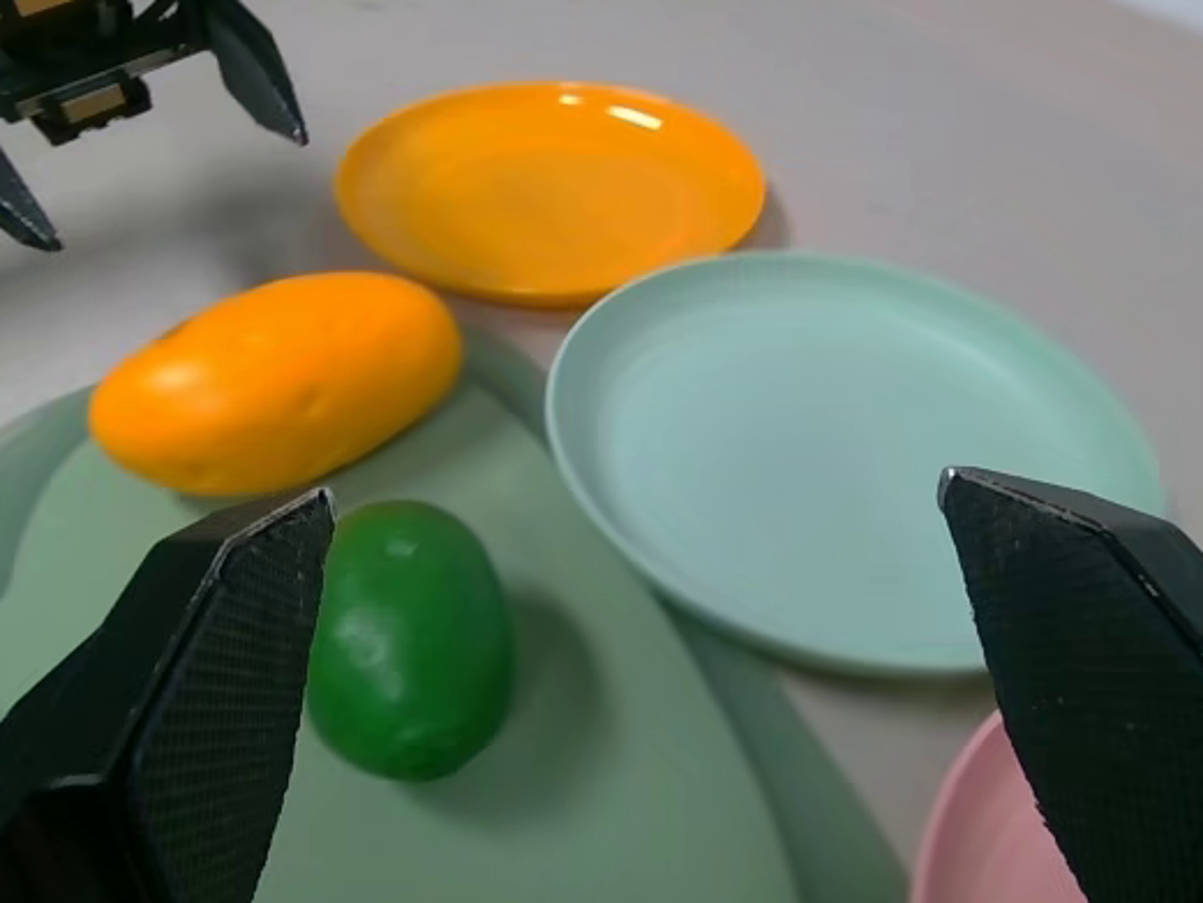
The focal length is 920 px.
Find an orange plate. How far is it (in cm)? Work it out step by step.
Position in the image: (539, 195)
Edge pixels: (338, 195), (763, 195)
Span in the image = 763 - 338 = 425 px
True span: about 18.3 cm
Distance from the camera = focal length * true span / span in the image = 920 * 18.3 / 425 = 39.6 cm
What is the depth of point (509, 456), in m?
0.30
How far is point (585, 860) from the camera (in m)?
0.21
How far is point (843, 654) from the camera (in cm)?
23.0
